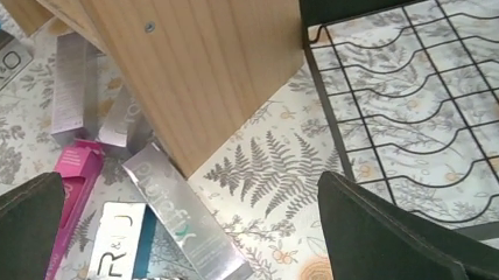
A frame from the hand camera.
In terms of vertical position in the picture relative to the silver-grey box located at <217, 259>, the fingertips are further up.
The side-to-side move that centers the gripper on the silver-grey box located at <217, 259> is 2.3 cm to the right.
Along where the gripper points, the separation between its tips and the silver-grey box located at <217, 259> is 9.1 cm.
